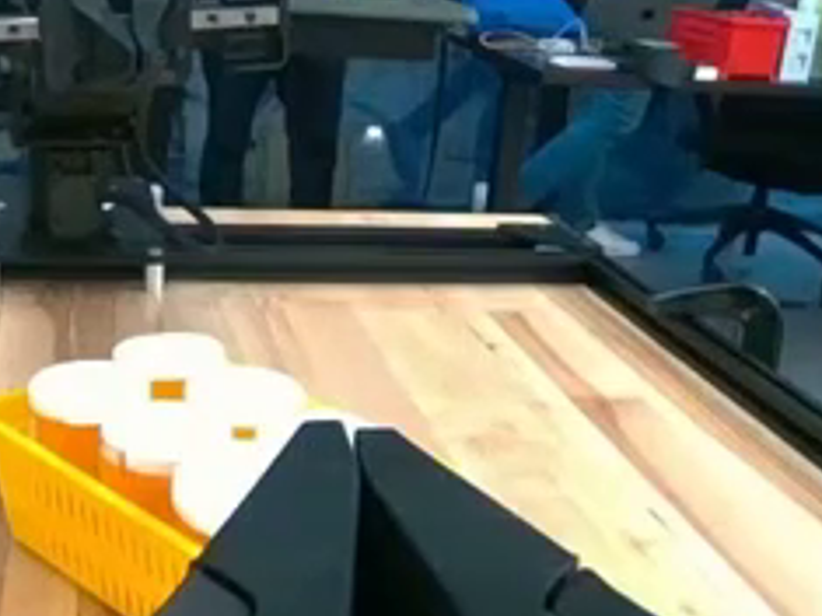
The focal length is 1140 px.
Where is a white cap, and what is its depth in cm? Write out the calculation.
Pixel: (78, 386)
Opposite edges: (29, 393), (120, 393)
Apparent span = 120 − 29 = 91 px
Real span ≈ 3.4 cm
Depth = focal length × real span ÷ apparent span = 1140 × 3.4 ÷ 91 = 42.6 cm
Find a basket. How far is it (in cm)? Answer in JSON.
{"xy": [85, 530], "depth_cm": 40.2}
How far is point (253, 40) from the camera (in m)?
0.604
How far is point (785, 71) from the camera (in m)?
2.716
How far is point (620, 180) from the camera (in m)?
3.381
